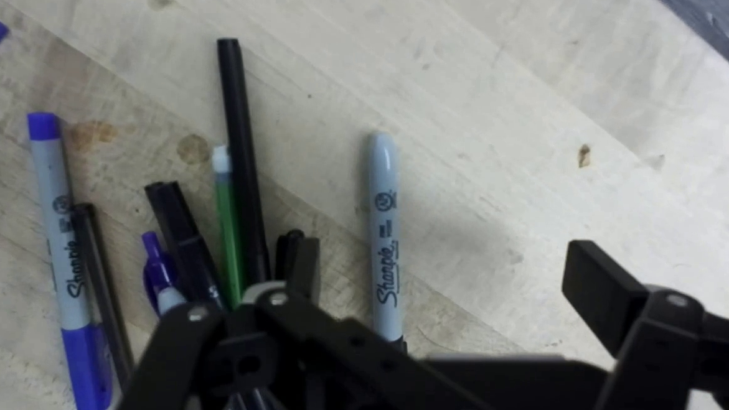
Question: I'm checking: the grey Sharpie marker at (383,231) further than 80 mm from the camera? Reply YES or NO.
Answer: YES.

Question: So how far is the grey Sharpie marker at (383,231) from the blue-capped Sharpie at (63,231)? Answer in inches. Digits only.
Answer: 5.0

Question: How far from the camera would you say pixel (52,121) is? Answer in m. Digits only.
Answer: 0.170

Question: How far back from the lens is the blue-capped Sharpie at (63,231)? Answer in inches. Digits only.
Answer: 7.0

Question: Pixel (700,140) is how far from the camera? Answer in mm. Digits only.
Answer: 178

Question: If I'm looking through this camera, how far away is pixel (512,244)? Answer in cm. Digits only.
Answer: 19.1

